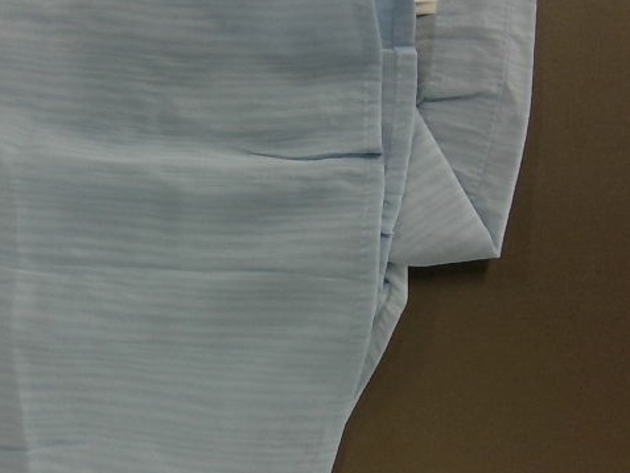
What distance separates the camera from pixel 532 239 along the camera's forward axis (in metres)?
0.252

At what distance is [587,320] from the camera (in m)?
0.250

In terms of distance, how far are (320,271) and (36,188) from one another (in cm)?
12.9

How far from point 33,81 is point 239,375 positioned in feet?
0.519

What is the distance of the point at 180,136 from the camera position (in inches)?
10.13

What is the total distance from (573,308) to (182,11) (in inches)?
8.07

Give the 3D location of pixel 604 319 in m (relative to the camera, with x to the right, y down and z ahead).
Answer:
(0.114, 0.033, 0.249)

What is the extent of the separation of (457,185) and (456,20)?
0.070 metres

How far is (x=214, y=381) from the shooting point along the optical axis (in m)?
0.256

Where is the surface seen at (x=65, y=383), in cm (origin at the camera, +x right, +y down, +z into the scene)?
(-10.6, 6.2, 25.8)

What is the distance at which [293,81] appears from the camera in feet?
0.849

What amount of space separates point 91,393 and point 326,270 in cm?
11.2

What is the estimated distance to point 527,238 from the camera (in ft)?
0.827

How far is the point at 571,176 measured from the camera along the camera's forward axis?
252 mm

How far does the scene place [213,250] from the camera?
255mm

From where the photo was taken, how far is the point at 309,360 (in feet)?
0.828

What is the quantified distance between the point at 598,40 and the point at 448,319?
0.130 m

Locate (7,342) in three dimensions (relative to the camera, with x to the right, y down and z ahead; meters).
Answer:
(-0.132, 0.046, 0.259)
